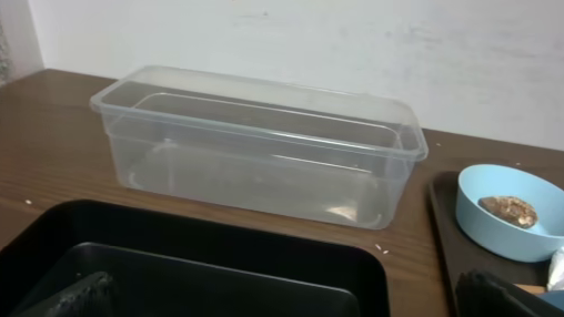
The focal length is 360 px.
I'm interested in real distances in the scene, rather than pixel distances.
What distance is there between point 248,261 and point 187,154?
11.8 centimetres

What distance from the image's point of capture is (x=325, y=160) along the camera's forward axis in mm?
326

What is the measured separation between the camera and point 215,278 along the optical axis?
294 millimetres

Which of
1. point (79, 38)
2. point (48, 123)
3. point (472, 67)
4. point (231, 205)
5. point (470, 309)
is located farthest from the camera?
point (79, 38)

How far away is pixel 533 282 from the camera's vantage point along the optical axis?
1.059 feet

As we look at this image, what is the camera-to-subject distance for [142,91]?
42.3 cm

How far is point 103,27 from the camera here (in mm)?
610

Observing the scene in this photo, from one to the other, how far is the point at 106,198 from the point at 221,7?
347mm

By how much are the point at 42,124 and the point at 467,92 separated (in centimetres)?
62.0

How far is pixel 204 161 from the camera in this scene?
1.139 ft

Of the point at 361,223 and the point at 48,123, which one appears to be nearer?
the point at 361,223

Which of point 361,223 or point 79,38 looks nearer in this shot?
point 361,223

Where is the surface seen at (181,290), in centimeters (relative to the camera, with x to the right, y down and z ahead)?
(-7.8, 10.4, 28.1)

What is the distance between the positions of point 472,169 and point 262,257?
257mm

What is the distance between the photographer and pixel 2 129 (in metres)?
0.466

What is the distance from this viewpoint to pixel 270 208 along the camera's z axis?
36.8 centimetres

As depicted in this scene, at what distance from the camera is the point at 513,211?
37.1cm

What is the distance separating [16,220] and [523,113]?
26.75 inches

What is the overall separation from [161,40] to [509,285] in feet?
2.049

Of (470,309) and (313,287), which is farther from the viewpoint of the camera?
(313,287)

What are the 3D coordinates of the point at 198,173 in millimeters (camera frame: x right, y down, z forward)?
(-83, 15, 359)

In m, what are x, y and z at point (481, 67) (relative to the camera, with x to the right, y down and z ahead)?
(0.302, -0.139, 0.539)

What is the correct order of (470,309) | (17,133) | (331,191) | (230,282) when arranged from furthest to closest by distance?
(17,133) → (331,191) → (230,282) → (470,309)
